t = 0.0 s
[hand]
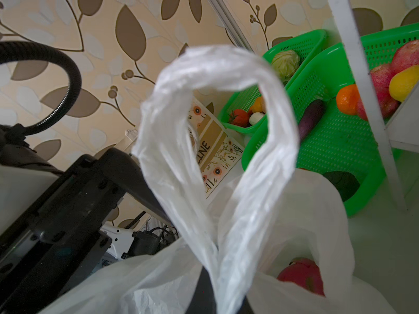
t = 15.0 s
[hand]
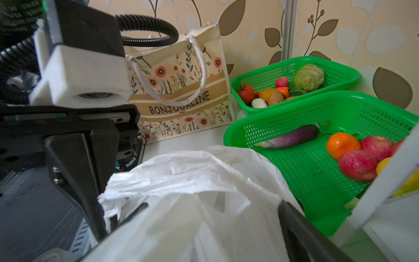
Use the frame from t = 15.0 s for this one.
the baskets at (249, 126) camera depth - 40 cm
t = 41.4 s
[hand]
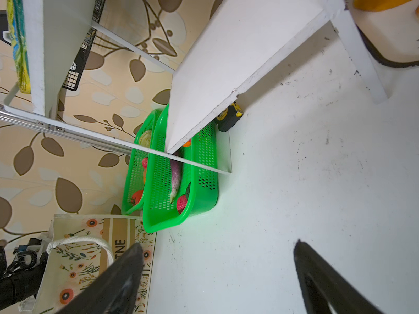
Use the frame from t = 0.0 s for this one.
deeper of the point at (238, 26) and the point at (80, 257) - The point at (238, 26)
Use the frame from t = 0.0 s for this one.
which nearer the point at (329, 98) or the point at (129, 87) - The point at (329, 98)
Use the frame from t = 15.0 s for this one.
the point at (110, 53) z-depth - 8 cm
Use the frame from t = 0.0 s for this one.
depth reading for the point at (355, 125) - 36 cm
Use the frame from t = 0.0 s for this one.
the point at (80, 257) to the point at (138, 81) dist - 63 cm
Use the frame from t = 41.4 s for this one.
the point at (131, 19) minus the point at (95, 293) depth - 41 cm
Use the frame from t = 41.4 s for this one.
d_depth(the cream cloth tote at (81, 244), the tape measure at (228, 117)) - 11 cm
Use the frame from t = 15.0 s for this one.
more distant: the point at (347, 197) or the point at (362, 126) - The point at (362, 126)
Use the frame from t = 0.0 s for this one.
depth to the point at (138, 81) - 66 cm
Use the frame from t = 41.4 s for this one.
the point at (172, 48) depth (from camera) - 54 cm
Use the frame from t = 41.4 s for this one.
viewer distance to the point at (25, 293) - 43 cm
